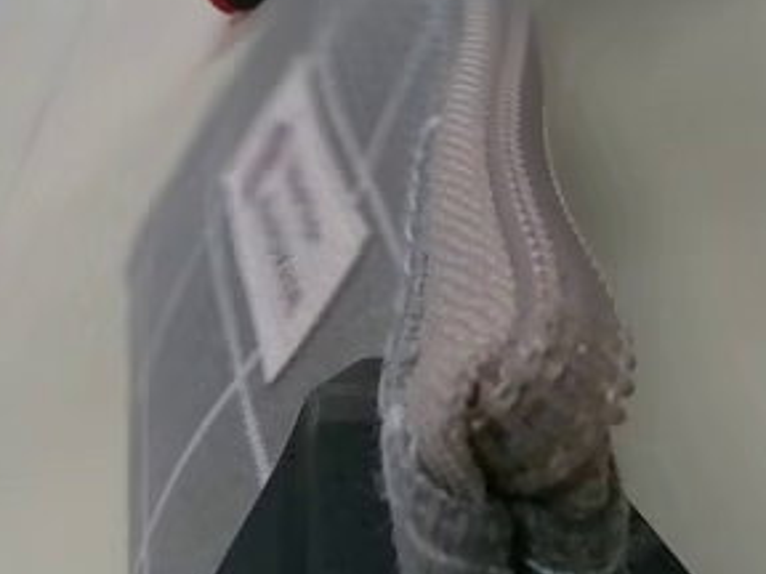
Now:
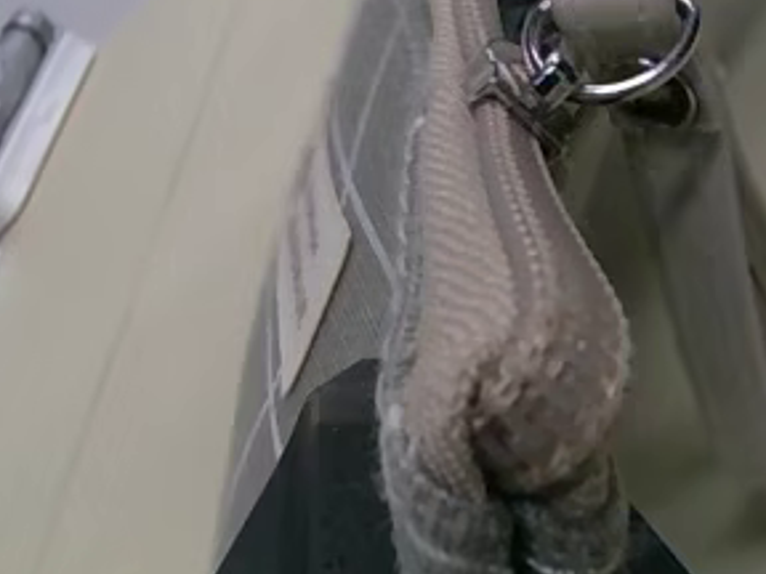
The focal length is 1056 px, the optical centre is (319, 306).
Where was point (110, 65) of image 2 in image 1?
out of view
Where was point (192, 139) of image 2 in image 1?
[50, 104]
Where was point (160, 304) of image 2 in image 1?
[10, 254]
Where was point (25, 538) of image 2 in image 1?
out of view
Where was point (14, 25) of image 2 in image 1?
out of view
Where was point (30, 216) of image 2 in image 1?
out of view
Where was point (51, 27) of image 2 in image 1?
out of view
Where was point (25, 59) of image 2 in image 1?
out of view
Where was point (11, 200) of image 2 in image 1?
out of view
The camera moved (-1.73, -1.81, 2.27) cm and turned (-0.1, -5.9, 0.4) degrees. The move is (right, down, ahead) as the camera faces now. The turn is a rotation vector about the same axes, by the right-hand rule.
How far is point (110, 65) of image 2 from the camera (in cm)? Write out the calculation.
Match in image 1: out of view, so can't triangulate
Estimated depth ≈ 72.0 cm
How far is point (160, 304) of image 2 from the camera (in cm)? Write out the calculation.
Match in image 1: (10, 254)
Lens distortion: small
Without the rotation = (10, 254) rotated by (0.1, 5.9, -0.4) degrees = (125, 255)
Disparity in y = 255 - 304 = -49 px
Pixels from centre = 255 - 306 = -51 px
Depth = (focal length × move down - pixels from centre × move ahead) / disparity = (1056 × (-1.81) - (-51) × 2.27) / (-49) = (-1911.36 - (-115.77)) / (-49) = -1795.59 / (-49) = 36.6 cm
